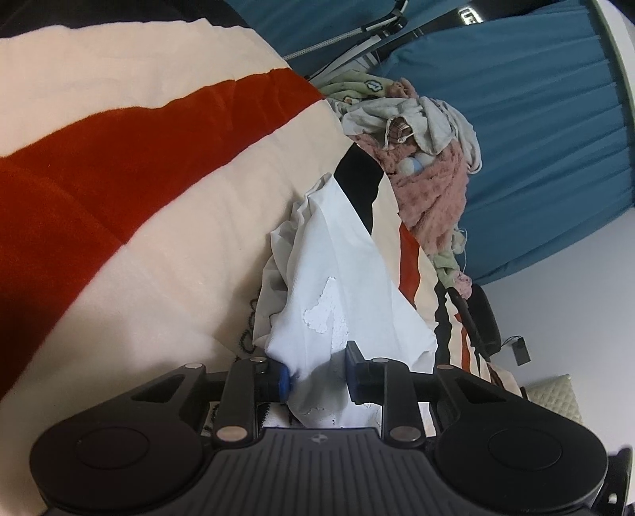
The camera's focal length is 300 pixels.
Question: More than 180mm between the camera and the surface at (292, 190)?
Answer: yes

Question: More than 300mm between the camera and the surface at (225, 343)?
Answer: no

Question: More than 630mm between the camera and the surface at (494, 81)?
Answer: yes

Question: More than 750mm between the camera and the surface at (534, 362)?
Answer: yes

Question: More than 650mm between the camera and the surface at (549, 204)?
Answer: yes

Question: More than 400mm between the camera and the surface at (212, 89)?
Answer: no

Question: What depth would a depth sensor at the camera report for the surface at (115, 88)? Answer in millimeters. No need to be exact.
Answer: about 152mm

